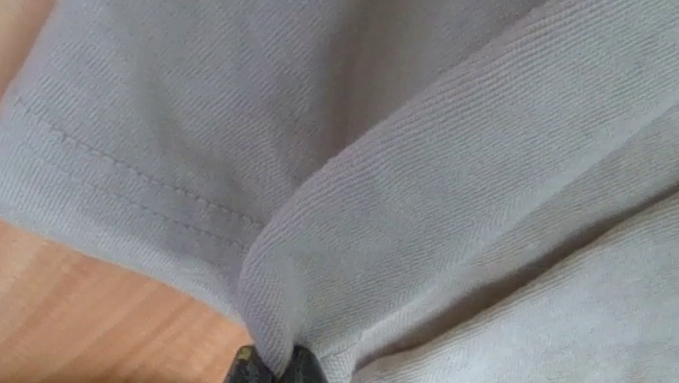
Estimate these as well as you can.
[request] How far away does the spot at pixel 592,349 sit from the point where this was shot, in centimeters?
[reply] 16.6
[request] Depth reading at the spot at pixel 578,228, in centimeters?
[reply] 15.0
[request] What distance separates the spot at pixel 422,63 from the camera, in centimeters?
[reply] 13.2
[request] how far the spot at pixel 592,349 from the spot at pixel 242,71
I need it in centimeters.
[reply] 9.3
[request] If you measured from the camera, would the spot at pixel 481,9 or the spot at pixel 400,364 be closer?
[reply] spot at pixel 481,9
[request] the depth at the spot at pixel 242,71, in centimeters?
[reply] 13.6
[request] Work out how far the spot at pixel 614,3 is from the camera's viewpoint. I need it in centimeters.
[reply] 11.8
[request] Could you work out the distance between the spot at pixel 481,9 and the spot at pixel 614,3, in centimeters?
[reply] 1.9
